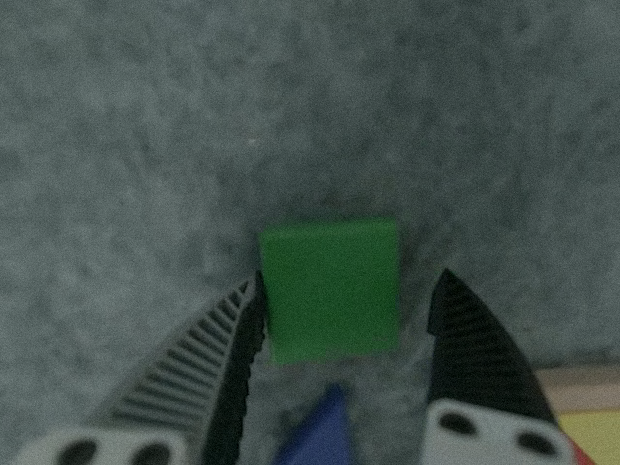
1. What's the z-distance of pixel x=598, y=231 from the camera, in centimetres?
around 12.5 cm
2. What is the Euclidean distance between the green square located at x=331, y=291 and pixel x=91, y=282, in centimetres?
around 6.3 cm
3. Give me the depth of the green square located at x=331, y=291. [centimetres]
around 11.0 cm
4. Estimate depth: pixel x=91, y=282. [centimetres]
around 11.5 cm
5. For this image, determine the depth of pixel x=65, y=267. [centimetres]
around 11.4 cm
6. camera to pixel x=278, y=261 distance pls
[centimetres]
around 10.7 cm
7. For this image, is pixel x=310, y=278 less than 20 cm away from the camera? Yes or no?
yes
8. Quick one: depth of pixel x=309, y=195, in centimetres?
around 11.4 cm
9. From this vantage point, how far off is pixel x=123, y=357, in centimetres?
around 12.2 cm
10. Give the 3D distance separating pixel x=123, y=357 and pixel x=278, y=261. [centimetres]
around 5.5 cm
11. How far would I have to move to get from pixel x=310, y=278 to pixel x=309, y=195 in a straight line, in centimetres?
around 2.2 cm
